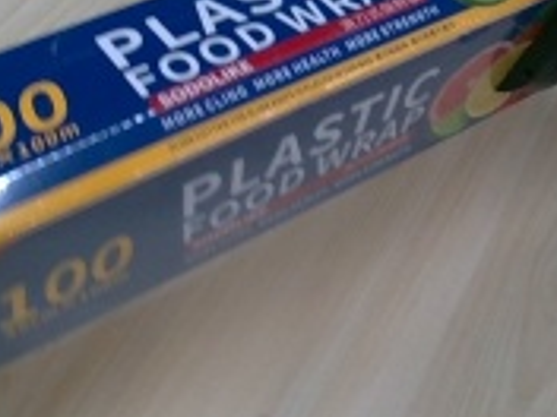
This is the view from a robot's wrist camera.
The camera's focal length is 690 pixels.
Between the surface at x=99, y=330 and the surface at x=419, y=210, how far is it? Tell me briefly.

14.3 cm or so.

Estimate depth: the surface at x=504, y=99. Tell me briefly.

24.6 cm.

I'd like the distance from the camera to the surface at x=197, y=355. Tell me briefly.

25.0 cm or so.

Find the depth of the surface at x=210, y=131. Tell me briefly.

Somewhere near 16.3 cm.

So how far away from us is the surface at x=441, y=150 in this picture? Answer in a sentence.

I'd estimate 32.0 cm.

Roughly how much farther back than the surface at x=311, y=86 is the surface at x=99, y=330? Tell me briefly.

Estimated 7.6 cm.

